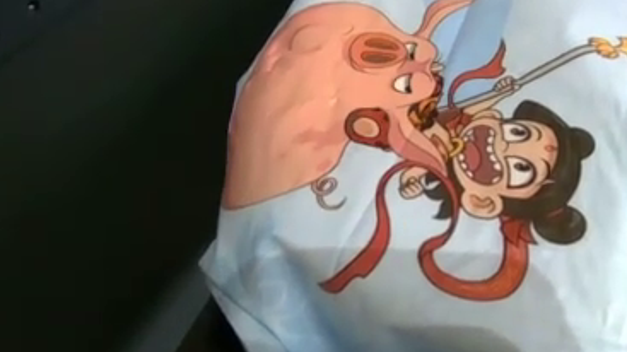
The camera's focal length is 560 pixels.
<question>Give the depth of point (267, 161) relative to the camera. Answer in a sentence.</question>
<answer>The camera is separated from point (267, 161) by 9.9 cm.</answer>
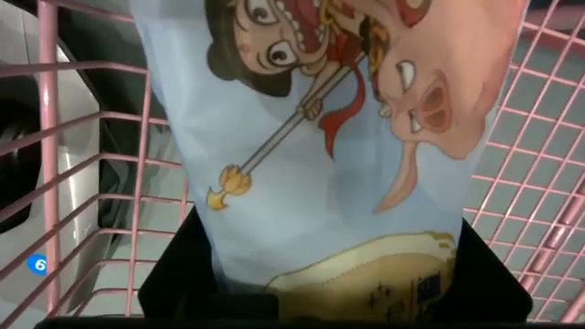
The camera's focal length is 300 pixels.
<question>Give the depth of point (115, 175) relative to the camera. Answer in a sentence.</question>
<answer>The camera is separated from point (115, 175) by 63.9 cm.</answer>
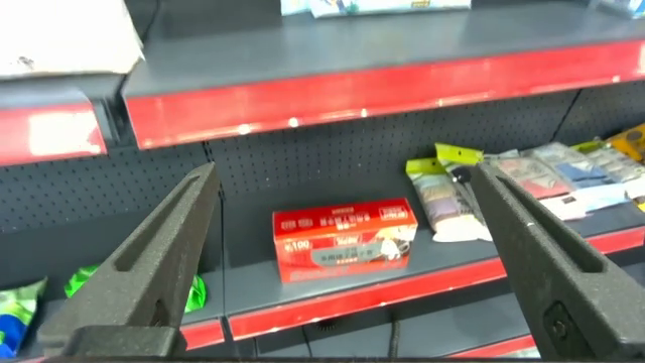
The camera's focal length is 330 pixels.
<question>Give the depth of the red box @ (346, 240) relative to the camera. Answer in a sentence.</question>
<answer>The camera is separated from the red box @ (346, 240) by 55.0 cm.</answer>
